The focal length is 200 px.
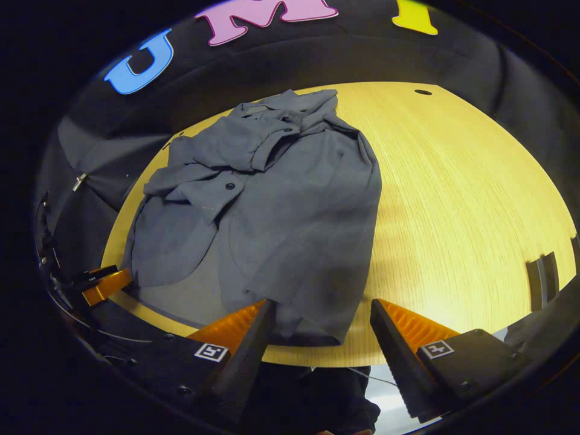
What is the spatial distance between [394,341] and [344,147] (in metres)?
0.277

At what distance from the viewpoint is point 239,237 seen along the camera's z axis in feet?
0.757

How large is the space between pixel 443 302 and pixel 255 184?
0.922 ft

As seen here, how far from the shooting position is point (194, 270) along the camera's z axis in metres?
0.225

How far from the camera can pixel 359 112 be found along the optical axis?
13.48 inches

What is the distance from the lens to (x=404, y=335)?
2.79 inches

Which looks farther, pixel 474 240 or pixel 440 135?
pixel 440 135

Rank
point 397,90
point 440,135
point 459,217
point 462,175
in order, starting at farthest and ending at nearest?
point 397,90 > point 440,135 > point 462,175 > point 459,217

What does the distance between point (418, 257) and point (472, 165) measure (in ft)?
0.658

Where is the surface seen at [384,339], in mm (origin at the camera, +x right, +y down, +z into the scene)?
(53, 83, 84)

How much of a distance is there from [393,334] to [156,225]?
0.396 m

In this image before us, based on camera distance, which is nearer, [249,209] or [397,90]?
[249,209]

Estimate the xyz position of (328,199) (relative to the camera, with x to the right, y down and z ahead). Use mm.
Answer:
(44, -23, 219)

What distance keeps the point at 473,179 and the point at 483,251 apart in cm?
12.5

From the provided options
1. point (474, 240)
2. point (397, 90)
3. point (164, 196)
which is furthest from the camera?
point (397, 90)

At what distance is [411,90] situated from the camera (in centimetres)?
36.9

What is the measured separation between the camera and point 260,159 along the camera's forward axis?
0.275 m

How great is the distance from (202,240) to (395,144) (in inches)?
12.95

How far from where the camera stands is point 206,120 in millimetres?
643

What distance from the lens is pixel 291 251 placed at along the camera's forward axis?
19.0 cm

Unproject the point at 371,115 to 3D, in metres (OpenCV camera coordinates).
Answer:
(0.158, -0.244, 0.325)

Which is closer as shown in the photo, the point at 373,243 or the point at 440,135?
the point at 373,243

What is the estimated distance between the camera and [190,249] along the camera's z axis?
0.810 feet
